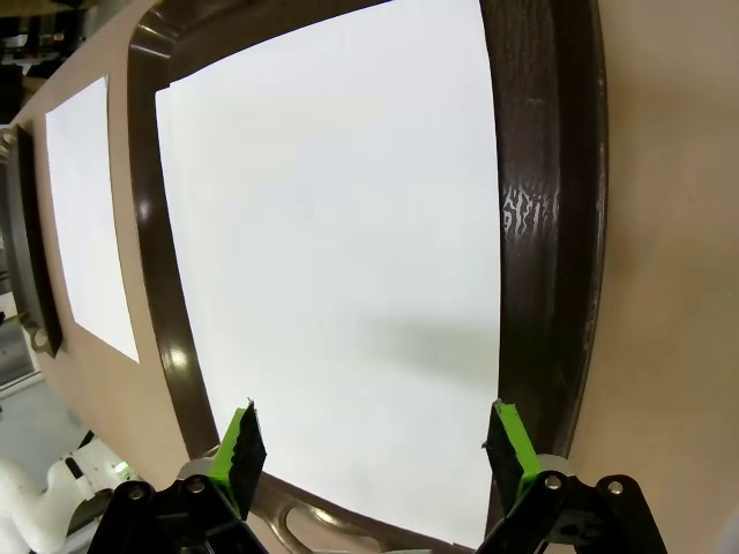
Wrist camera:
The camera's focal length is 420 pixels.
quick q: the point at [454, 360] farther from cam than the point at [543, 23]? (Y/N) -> Y.
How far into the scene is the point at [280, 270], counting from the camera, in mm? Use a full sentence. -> The point at [280, 270] is at a depth of 250 millimetres.
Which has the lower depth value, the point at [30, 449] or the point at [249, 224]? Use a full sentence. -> Of the two, the point at [30, 449] and the point at [249, 224], the one nearest the camera is the point at [249, 224].
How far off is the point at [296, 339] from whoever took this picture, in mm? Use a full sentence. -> The photo places the point at [296, 339] at a depth of 259 millimetres.
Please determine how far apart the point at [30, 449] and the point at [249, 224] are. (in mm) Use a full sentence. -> The Euclidean distance from the point at [30, 449] to the point at [249, 224] measures 4219 millimetres.
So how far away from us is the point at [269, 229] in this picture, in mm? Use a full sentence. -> The distance from the camera to the point at [269, 229] comes out to 245 millimetres.
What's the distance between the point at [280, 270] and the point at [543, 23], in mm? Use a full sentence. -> The point at [280, 270] and the point at [543, 23] sit about 193 millimetres from each other.
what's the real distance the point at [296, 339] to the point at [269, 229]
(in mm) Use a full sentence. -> The Euclidean distance from the point at [296, 339] to the point at [269, 229] measures 70 millimetres.
